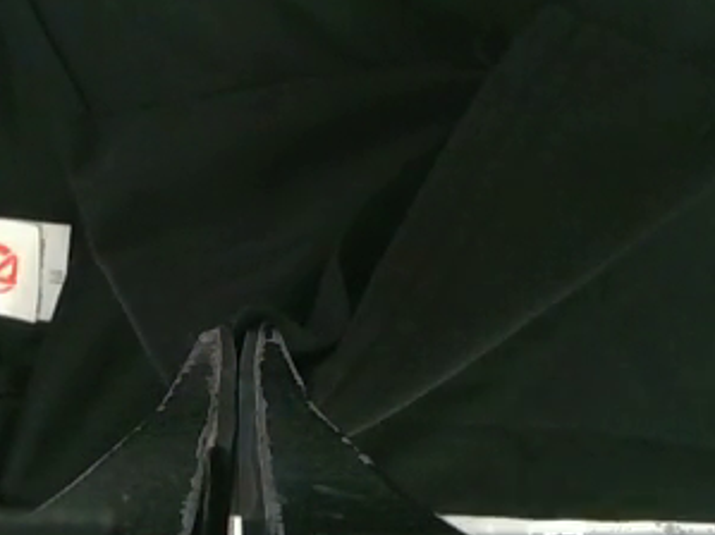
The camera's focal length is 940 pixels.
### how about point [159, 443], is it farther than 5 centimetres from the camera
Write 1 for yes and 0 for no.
1

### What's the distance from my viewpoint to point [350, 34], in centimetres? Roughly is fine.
27 centimetres or so.

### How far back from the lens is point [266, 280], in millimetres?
Roughly 260 millimetres.

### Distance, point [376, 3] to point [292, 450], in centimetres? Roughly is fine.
About 20 centimetres, straight-line.

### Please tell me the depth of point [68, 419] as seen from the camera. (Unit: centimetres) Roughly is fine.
About 27 centimetres.

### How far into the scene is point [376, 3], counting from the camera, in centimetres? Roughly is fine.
27 centimetres.

